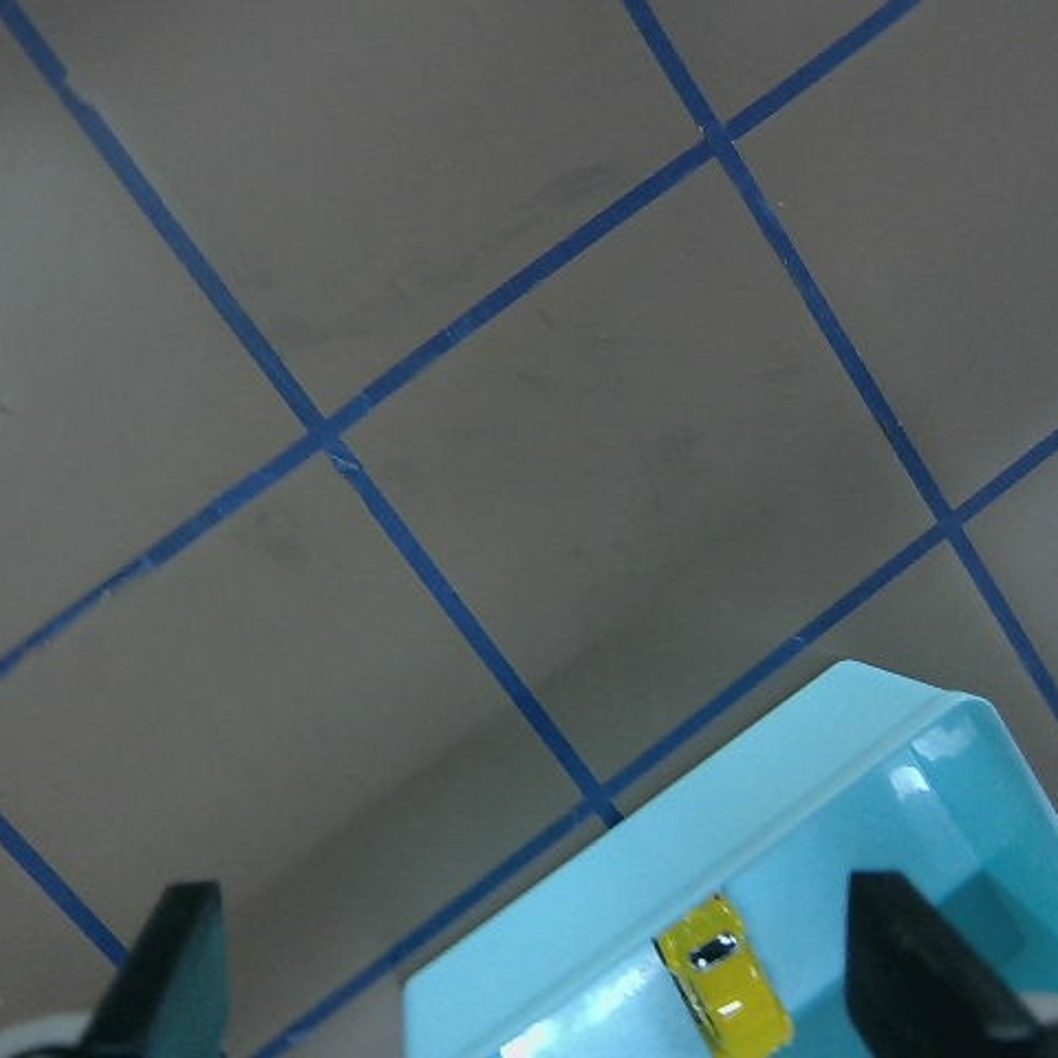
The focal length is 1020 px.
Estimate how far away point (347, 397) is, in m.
0.491
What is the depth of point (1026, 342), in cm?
53.8
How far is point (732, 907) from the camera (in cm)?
53.7
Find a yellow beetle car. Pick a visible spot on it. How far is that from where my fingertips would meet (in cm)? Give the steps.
Where the fingertips would meet: pixel (529, 905), depth ~ 16.0 cm
Yellow beetle car: pixel (708, 957), depth ~ 52.7 cm
Forward = object depth - fingertip depth = 52.7 - 16.0 = 36.7 cm
Right of the fingertips ~ 11.8 cm
Down from the fingertips ~ 16.5 cm
Distance = sqrt(forward**2 + right**2 + down**2) = sqrt(36.7**2 + 11.8**2 + 16.5**2) = 41.9 cm
